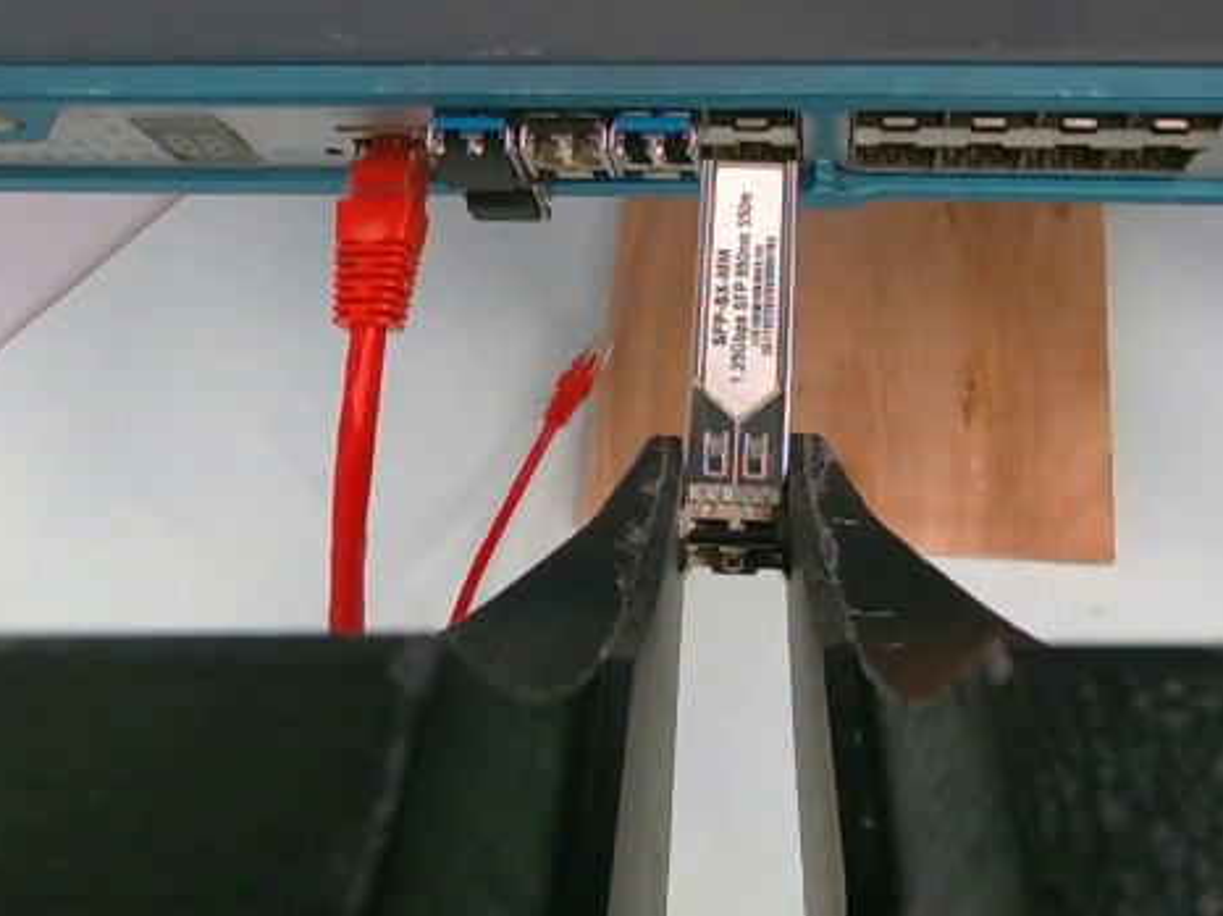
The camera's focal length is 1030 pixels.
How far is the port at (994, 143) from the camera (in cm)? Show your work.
True span ≈ 5.9 cm
Opposite edges: (851, 143), (1211, 143)
Span in the image = 1211 - 851 = 360 px
Depth = focal length · true span / span in the image = 1030 · 5.9 / 360 = 16.9 cm
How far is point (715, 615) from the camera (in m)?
0.43
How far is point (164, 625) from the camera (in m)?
0.45
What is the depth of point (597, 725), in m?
0.05
